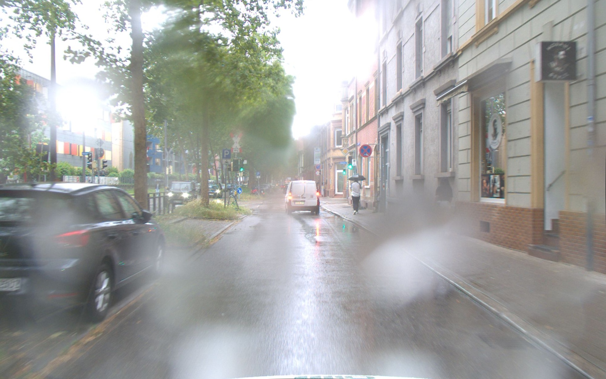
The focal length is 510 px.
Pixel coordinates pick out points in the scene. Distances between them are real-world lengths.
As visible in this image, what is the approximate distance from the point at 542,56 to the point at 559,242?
316cm

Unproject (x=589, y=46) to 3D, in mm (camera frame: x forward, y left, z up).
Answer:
(8102, -4469, 2112)

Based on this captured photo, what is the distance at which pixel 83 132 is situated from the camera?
6871cm

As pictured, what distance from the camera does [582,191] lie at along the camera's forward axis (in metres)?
8.32

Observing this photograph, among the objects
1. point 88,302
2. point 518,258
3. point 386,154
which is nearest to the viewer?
point 88,302

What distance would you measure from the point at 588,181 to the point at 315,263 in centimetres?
501

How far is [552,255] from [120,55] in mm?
10309

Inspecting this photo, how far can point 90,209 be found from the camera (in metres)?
5.17

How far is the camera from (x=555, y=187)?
977cm

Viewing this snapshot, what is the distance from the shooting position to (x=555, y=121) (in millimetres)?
9810

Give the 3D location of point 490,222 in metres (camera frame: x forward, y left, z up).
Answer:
(12.22, -4.36, -0.83)

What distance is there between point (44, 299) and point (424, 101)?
14.6 meters

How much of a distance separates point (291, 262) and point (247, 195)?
47072mm

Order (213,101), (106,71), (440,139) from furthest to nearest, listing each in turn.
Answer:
(213,101)
(440,139)
(106,71)

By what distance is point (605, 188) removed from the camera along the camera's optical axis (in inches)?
303

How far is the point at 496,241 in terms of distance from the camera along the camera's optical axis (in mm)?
11530

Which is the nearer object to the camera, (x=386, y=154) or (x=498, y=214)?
(x=498, y=214)

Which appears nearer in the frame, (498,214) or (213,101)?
(498,214)

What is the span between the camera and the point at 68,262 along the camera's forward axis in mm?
5068

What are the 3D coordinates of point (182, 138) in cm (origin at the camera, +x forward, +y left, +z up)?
(6923, 1700, 620)

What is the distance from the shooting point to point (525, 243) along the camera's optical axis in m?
10.1

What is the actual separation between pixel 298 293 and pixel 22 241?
362 cm

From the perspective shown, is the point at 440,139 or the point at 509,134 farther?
the point at 440,139
